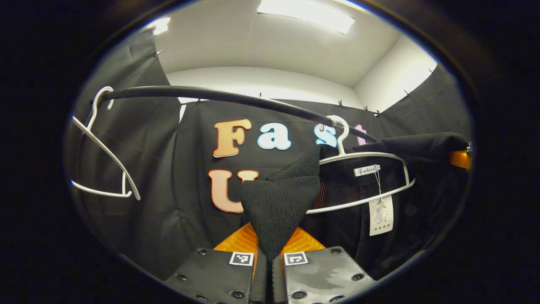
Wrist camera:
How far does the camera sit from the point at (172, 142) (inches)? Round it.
33
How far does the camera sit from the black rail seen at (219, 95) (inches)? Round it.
7
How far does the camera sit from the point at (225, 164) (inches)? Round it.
34
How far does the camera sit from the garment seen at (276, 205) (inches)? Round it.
5
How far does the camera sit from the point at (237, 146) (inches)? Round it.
36
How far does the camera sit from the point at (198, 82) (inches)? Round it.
59
